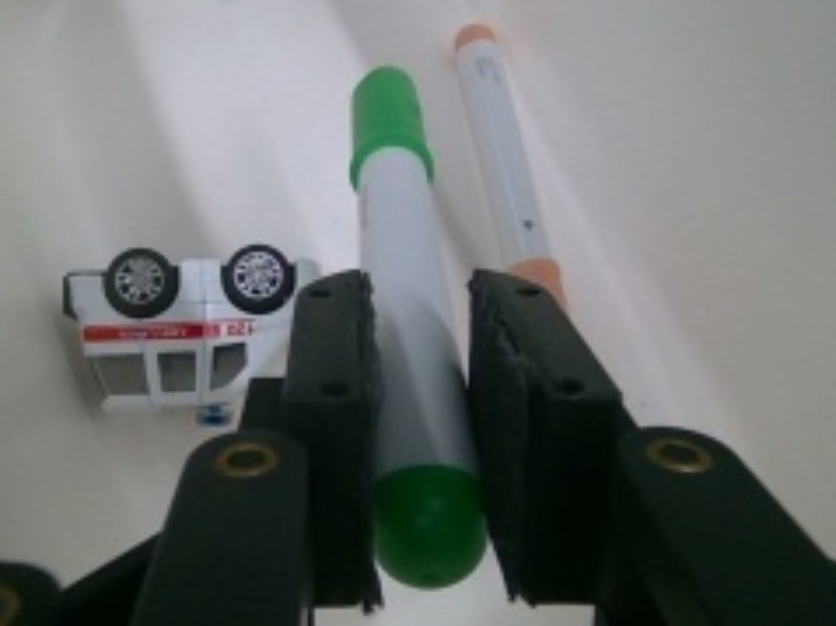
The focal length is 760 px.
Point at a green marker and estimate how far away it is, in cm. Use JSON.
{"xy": [431, 522], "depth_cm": 8.4}
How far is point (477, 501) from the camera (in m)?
0.087
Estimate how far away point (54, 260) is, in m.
0.222
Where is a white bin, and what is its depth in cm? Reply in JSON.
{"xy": [64, 43], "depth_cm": 25.0}
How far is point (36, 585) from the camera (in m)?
0.057
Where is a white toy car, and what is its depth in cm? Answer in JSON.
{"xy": [183, 323], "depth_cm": 18.8}
